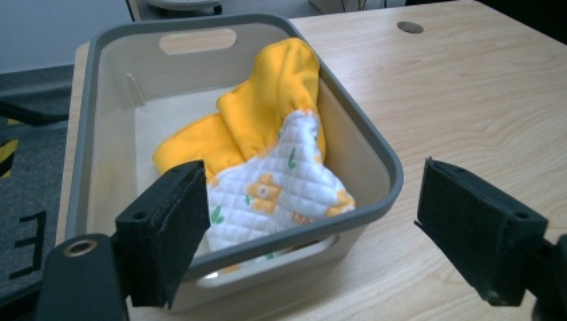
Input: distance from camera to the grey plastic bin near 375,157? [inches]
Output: 8.2 inches
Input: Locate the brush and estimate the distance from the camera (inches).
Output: no brush in view
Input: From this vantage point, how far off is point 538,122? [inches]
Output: 14.7 inches
